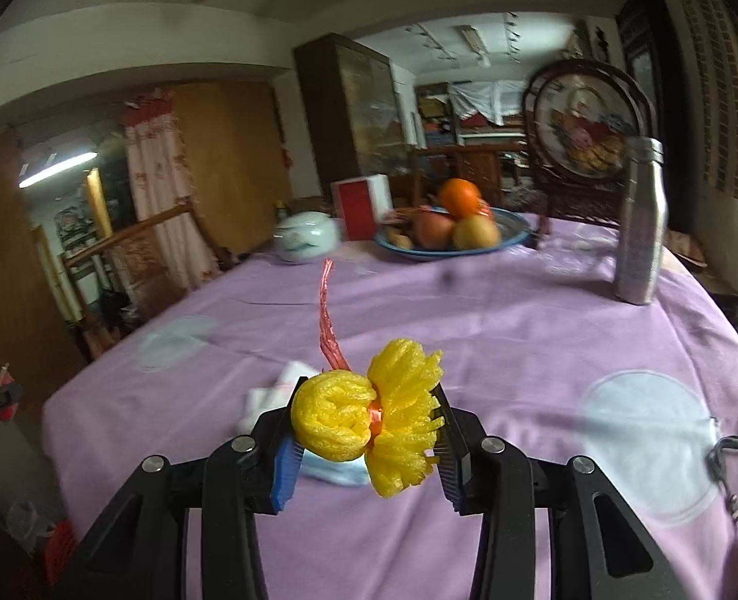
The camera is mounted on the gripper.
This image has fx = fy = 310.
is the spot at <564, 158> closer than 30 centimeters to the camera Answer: No.
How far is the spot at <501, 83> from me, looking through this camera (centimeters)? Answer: 378.1 centimeters.
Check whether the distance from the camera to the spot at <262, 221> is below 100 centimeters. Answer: No.
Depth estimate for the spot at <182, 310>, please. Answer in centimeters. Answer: 52.4 centimeters.
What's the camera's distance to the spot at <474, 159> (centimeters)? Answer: 113.5 centimeters.
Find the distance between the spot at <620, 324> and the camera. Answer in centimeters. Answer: 27.5 centimeters.
